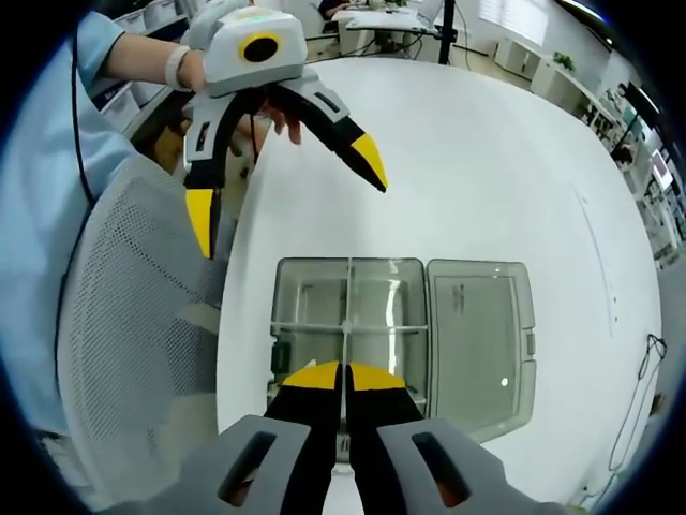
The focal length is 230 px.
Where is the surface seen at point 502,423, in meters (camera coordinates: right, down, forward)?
(0.143, 0.146, 0.127)

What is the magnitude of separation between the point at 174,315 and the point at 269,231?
0.489 feet

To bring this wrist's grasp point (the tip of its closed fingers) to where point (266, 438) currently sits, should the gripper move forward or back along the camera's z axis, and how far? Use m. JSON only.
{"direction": "back", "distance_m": 0.077}

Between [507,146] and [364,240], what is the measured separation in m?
0.320

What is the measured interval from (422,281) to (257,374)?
0.565 ft

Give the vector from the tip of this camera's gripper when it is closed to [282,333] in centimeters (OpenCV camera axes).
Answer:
(-5.3, -0.5, 4.6)

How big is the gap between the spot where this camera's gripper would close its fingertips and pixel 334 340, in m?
0.071

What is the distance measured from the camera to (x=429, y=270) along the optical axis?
17.4cm

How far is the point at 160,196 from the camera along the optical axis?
16.7cm

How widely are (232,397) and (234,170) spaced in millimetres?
1521

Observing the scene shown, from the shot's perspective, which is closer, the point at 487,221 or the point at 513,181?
the point at 487,221

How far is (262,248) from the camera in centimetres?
23.6

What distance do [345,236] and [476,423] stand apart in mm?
223

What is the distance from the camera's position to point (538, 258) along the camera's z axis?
0.674 ft

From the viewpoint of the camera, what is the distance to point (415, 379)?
0.528 feet

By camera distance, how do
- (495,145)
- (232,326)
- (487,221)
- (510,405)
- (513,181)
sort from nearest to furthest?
(510,405) < (232,326) < (487,221) < (513,181) < (495,145)

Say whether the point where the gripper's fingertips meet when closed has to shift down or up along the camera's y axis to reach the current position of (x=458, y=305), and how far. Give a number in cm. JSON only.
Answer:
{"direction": "up", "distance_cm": 2.6}

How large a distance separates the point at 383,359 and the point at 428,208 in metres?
0.167

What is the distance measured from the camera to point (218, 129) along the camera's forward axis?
0.406 feet

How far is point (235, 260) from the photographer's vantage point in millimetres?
233

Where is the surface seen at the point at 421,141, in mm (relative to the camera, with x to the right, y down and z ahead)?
(113, -176, 282)

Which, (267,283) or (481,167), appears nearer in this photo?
(267,283)

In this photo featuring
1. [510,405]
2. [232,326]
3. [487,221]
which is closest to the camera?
[510,405]

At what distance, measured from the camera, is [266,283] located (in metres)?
0.220

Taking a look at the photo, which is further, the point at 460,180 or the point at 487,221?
the point at 460,180

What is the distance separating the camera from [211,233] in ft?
0.427

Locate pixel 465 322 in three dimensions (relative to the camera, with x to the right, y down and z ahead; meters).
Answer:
(0.102, 0.050, 0.166)
